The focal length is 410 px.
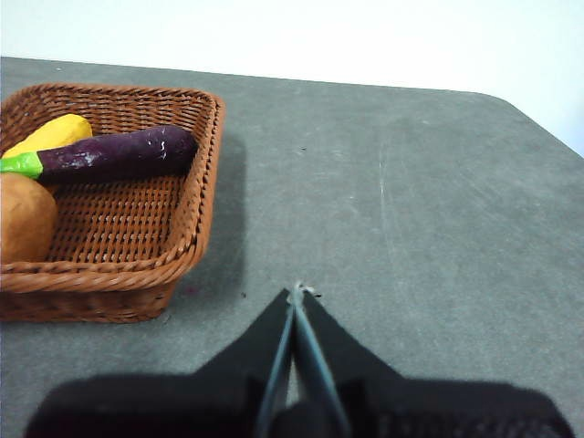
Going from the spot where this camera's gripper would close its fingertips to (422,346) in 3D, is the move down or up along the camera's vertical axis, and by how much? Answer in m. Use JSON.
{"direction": "down", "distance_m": 0.056}

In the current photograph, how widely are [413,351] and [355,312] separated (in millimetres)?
45

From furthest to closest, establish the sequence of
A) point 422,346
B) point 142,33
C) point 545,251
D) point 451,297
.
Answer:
point 142,33 → point 545,251 → point 451,297 → point 422,346

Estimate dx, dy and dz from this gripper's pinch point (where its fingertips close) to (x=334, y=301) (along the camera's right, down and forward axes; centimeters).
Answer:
(2.5, 3.3, 15.5)

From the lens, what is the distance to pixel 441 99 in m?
0.697

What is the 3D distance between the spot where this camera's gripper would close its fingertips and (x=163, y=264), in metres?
0.113

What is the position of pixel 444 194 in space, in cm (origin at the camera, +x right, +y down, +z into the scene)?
(15.0, -2.4, 42.6)

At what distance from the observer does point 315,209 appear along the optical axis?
1.253ft

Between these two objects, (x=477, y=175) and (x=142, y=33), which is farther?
(x=142, y=33)

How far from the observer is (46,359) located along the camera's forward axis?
0.761 ft

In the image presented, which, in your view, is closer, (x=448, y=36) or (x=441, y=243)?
(x=441, y=243)

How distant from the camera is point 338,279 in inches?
12.09

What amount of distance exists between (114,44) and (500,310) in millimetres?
673

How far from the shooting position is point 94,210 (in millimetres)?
336

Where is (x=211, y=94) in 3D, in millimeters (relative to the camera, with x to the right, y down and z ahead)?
(-90, -126, 420)

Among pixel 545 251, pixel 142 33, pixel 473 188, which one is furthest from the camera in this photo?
pixel 142 33

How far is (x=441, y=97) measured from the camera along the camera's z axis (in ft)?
2.321

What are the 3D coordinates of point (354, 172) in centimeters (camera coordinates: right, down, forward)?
(6.0, -4.9, 44.9)

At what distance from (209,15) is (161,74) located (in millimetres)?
122

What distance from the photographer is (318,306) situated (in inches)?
4.46

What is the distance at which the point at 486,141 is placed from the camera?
0.556 meters

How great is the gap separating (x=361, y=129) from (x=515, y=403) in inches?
20.61

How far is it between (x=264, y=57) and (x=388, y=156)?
1.055 ft

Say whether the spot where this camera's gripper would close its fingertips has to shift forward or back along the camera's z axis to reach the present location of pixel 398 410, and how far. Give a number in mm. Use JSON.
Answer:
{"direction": "back", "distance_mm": 81}

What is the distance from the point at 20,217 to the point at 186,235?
0.334 feet

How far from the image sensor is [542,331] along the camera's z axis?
0.283 meters

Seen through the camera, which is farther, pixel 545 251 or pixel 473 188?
pixel 473 188
